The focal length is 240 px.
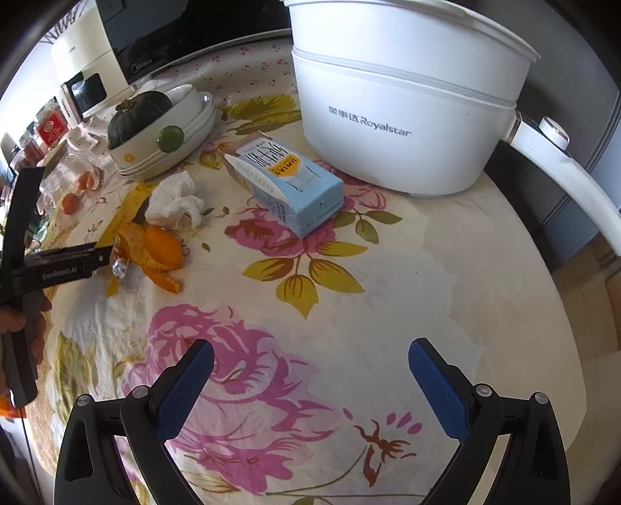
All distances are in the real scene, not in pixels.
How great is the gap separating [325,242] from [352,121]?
0.321ft

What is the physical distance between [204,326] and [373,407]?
131 mm

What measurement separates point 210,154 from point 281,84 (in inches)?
7.61

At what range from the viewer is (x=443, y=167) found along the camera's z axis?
159 millimetres

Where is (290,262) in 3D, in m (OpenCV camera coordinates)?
(-0.016, -0.008, 0.181)

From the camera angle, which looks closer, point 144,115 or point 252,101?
point 144,115

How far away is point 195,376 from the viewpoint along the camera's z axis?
0.089 meters

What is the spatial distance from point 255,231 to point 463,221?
0.189 metres

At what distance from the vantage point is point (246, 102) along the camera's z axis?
303 millimetres

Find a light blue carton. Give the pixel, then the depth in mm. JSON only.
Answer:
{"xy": [287, 186], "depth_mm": 168}

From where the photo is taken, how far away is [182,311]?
16.8 centimetres

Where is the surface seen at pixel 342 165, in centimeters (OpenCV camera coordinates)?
(2.7, -9.6, 19.8)

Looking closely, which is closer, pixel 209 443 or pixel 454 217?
pixel 209 443

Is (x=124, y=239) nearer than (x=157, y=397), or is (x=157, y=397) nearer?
(x=157, y=397)

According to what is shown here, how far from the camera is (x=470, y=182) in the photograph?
18.4cm

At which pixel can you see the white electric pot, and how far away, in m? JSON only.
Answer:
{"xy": [392, 104], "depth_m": 0.122}

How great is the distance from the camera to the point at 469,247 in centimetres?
17.6

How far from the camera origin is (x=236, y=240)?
0.193 metres

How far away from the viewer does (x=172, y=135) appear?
17.9 centimetres
